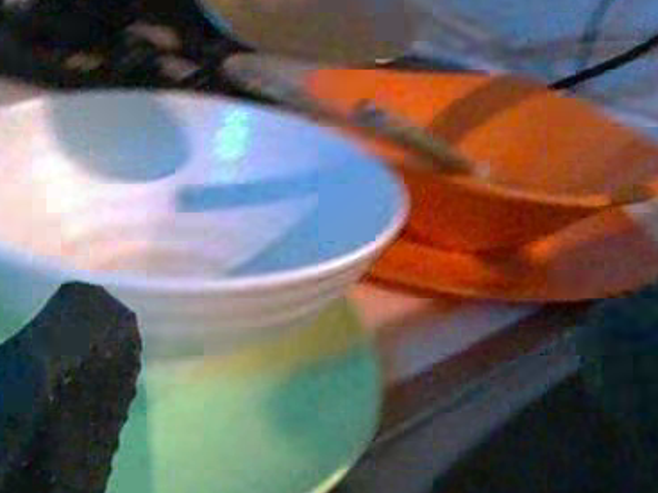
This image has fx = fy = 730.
Q: If you measured straight from the point at (227, 367) to the orange plate at (533, 261) with a ruler, what would you get?
[A] 0.259 metres
[B] 0.180 metres
A: [B] 0.180 metres
Q: Need to know if the orange plate at (533, 261) is further from the camera than the point at (227, 367).
[A] No
[B] Yes
A: [B] Yes
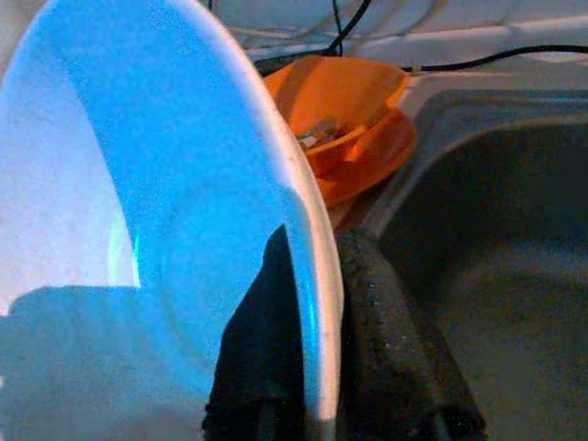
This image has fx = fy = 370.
Q: If you measured straight from the orange bowl at (340, 110) to the point at (437, 32) with a ruler, what would you get?
[A] 0.080 metres
[B] 0.153 metres
A: [B] 0.153 metres
Q: Need to know if the point at (396, 115) is further from the camera than the point at (298, 322).
[A] Yes
[B] No
A: [A] Yes
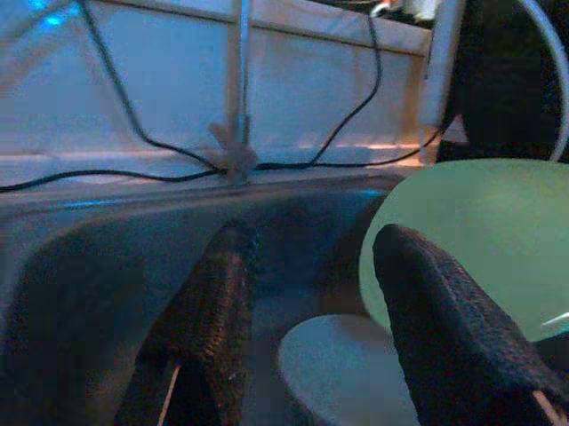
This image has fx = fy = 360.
Q: If you measured straight from the point at (227, 163) to the faucet at (241, 98) with a ruler, what would you get?
[A] 0.042 metres
[B] 0.089 metres
A: [B] 0.089 metres
Q: Need to know if the point at (156, 208) is further from the camera than the point at (445, 51).
[A] Yes
[B] No
A: [B] No
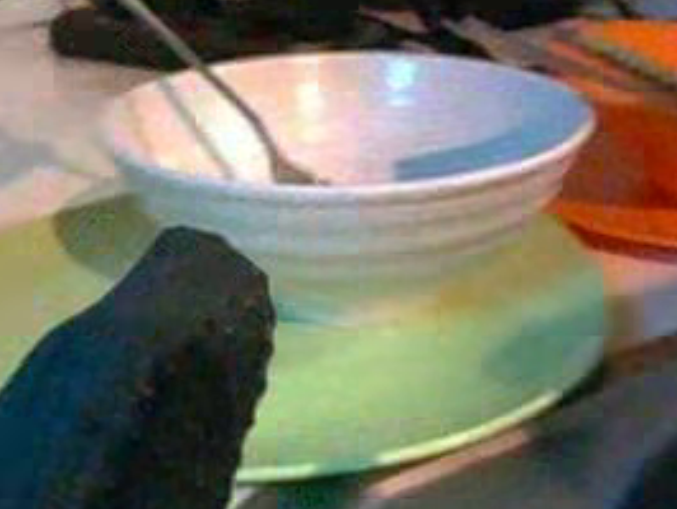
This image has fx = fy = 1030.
Q: If you measured straight from the green plate at (446, 352) to the white bowl at (360, 151) with a ruler, what would you get?
[A] 0.034 metres
[B] 0.019 metres
[C] 0.112 metres
[D] 0.062 metres
A: [C] 0.112 metres
Q: Need to know if the green plate at (446, 352) is further from the camera than the white bowl at (360, 151).
[A] Yes
[B] No
A: [B] No
